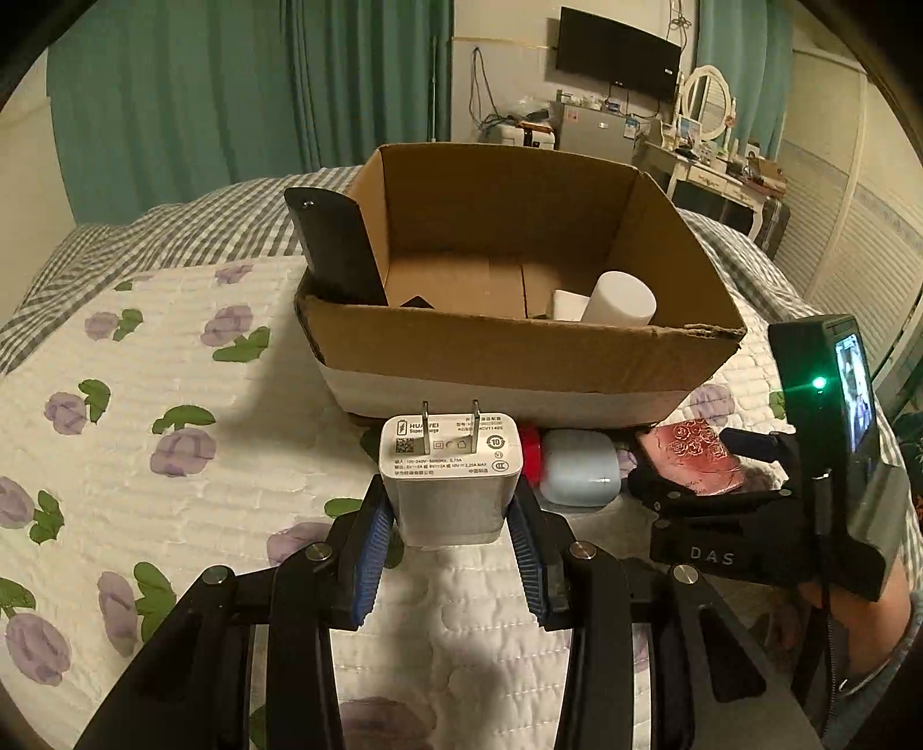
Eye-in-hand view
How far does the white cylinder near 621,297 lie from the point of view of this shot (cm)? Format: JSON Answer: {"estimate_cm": 14.9}
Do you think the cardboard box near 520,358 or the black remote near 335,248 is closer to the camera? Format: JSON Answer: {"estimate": "black remote"}
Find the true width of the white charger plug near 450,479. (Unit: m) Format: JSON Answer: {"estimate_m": 0.038}
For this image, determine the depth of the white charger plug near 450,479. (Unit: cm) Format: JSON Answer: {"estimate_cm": 9.4}
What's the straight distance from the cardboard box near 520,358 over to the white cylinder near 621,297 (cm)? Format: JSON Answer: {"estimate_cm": 5.9}
